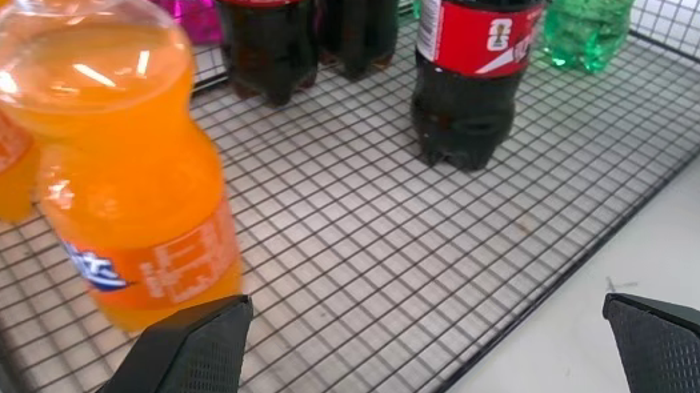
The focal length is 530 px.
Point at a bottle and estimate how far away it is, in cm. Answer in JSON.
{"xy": [90, 64], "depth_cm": 13.9}
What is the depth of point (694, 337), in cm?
7.6
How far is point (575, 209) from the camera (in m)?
0.294
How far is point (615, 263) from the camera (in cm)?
27.0
